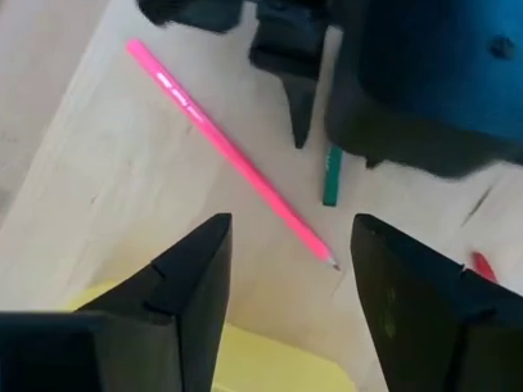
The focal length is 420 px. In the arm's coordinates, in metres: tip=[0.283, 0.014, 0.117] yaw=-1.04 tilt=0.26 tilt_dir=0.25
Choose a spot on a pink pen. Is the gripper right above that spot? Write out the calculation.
Pink pen: pixel (147, 62)
Spot straight below the gripper: (258, 178)
Gap right in the image ≈ -0.059 m
Gap up in the image ≈ 0.064 m
Image right, in the arm's axes = (cos(yaw), sin(yaw)) = (cos(-1.04), sin(-1.04)) = (0.506, -0.862)
Image up, in the arm's axes = (-sin(yaw), cos(yaw)) = (0.862, 0.506)
Move = gap right · image right + gap up · image up = -0.059 · (0.506, -0.862) + 0.064 · (0.862, 0.506) = (0.025, 0.083) m
Target = tip + move = (0.283, 0.014) + (0.025, 0.083) = (0.308, 0.097) m
Distance to move = √(0.025² + 0.083²) = 0.087 m
Lined up (within 0.02 m)? 0.087 ≥ 0.02, so no
